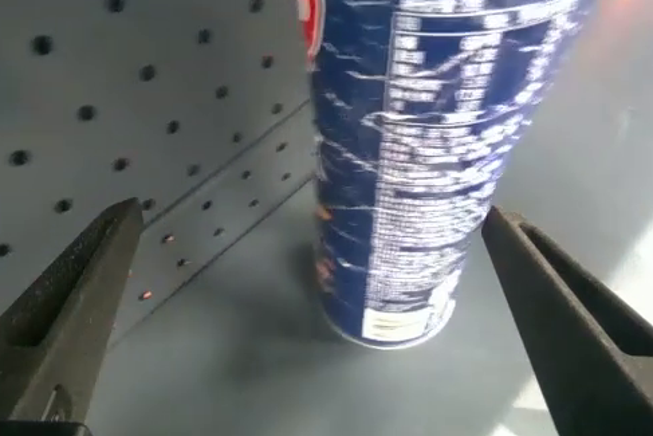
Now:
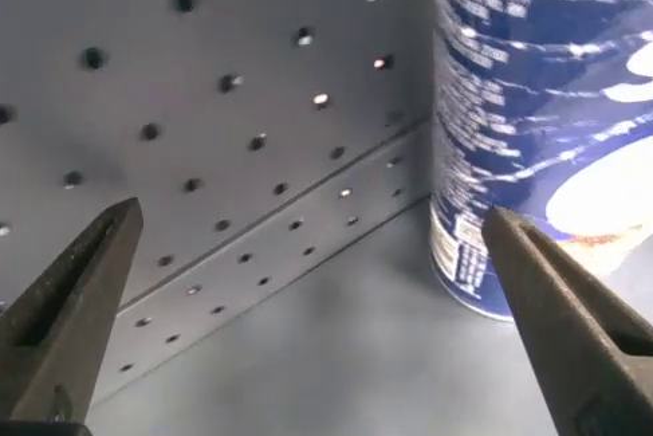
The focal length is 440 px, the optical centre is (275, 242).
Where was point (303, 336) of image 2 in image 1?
[163, 359]
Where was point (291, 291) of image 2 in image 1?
[148, 321]
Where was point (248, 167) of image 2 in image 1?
[80, 209]
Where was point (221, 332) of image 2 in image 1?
hidden
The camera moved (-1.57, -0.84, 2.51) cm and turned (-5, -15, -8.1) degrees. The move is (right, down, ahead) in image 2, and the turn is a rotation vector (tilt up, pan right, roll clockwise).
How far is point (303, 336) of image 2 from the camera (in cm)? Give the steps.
In image 1: (163, 359)
Lens distortion: small
With the camera's turn undone = (163, 359) rotated by (5, 15, 8.1) degrees = (269, 307)
Disparity in x = 269 - 303 = -34 px
Pixels from centre = 269 - 275 = -6 px
Depth = (focal length × move right - pixels from centre × move ahead) / disparity = (440 × (-1.57) - (-6) × 2.51) / (-34) = (-690.8 - (-15.06)) / (-34) = -675.74 / (-34) = 19.9 cm
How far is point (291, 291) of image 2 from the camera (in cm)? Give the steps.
In image 1: (148, 321)
Lens distortion: small
With the camera's turn undone = (148, 321) rotated by (5, 15, 8.1) degrees = (260, 270)
Disparity in x = 260 - 291 = -31 px
Pixels from centre = 260 - 275 = -15 px
Depth = (focal length × move right - pixels from centre × move ahead) / disparity = (440 × (-1.57) - (-15) × 2.51) / (-31) = (-690.8 - (-37.65)) / (-31) = -653.15 / (-31) = 21.1 cm
